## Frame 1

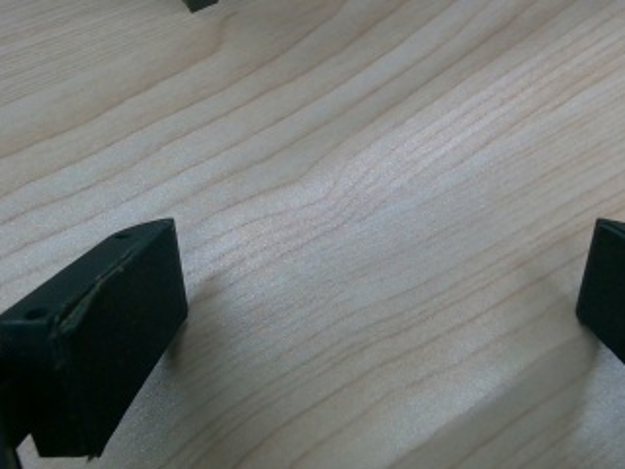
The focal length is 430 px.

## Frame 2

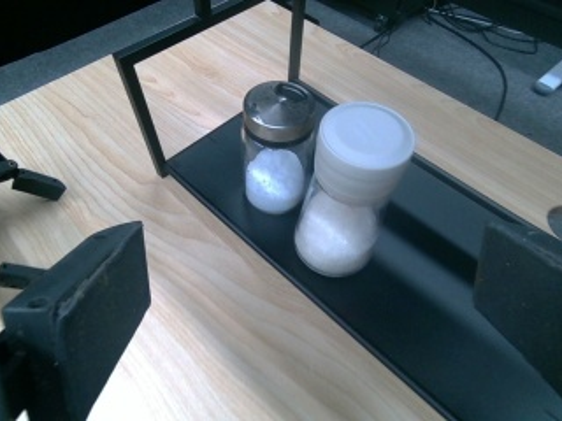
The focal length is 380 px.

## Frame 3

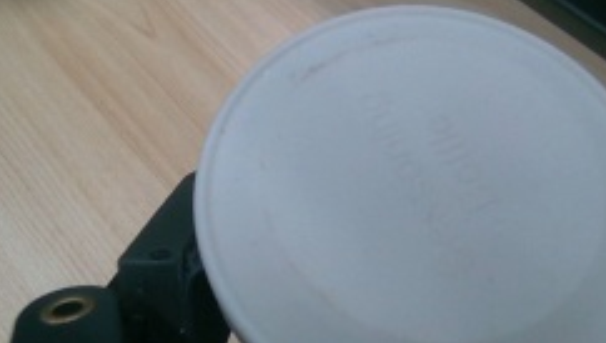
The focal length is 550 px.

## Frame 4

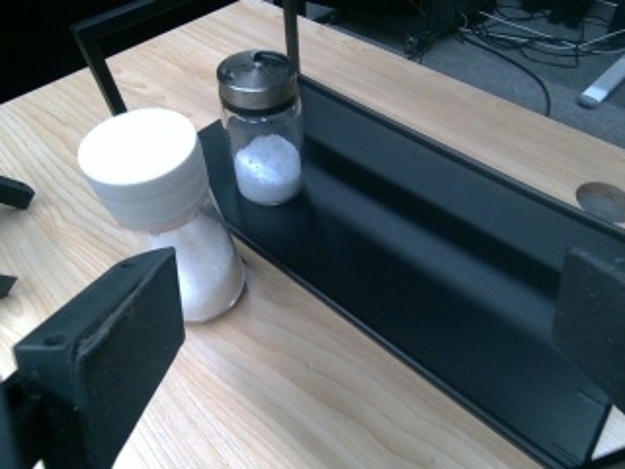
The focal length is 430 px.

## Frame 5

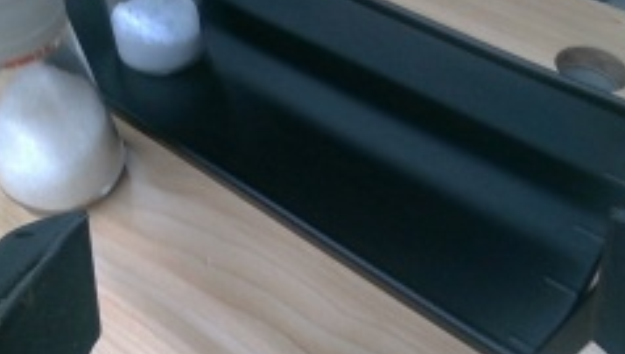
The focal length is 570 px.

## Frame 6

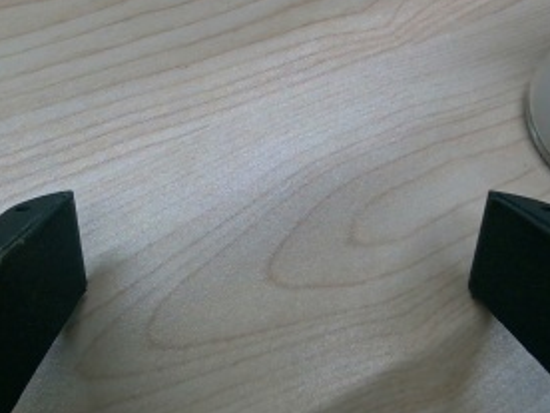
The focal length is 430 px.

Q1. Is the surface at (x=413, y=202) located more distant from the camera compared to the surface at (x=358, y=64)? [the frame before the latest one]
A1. Nope

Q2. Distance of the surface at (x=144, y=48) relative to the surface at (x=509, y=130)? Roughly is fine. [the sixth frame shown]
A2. ~129 mm

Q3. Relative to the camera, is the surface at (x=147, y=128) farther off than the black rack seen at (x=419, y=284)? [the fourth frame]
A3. Nope

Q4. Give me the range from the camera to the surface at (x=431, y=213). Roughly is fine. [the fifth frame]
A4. Close to 301 mm.

